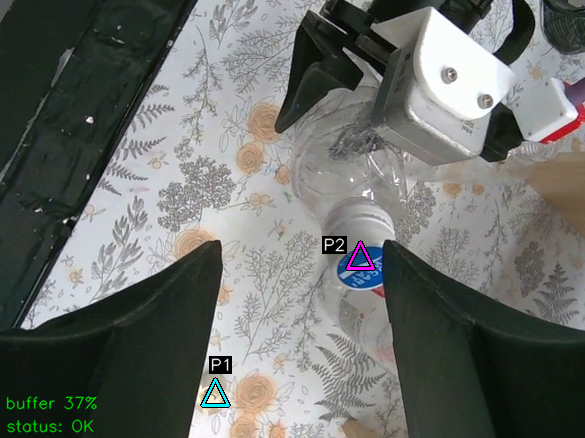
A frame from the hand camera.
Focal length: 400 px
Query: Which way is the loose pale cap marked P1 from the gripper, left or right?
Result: Left.
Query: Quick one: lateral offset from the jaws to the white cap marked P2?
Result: Right: 0.9 inches.
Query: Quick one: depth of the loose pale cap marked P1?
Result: ~15.8 inches.
